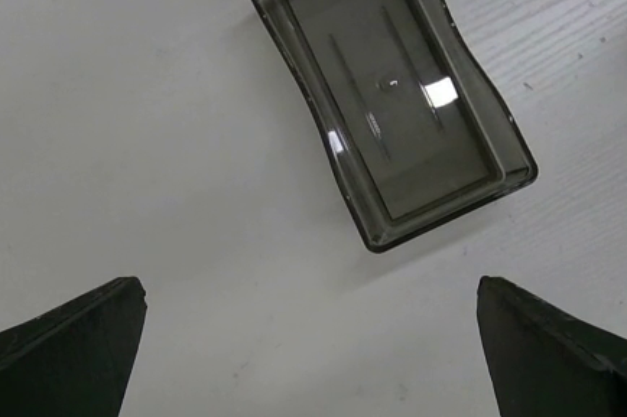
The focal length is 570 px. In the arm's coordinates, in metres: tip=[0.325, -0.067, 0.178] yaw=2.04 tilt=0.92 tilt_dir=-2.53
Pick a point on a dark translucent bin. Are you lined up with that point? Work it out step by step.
Dark translucent bin: at (425, 143)
Where the gripper would land if lowered straight down: (372, 262)
Error right in the picture ≈ 0.029 m
Error up in the picture ≈ 0.065 m
Picture right, in the arm's axes = (cos(yaw), sin(yaw)) = (cos(2.04), sin(2.04)) = (-0.452, 0.892)
Picture up, in the arm's axes = (-sin(yaw), cos(yaw)) = (-0.892, -0.452)
Move = error right × picture right + error up × picture up = 0.029 × (-0.452, 0.892) + 0.065 × (-0.892, -0.452) = (-0.071, -0.004) m
New position = tip + move = (0.325, -0.067) + (-0.071, -0.004) = (0.254, -0.071) m
Length of the move = √((-0.071)² + (-0.004)²) = 0.071 m
Lined up (within 0.02 m)? 0.071 ≥ 0.02, so no
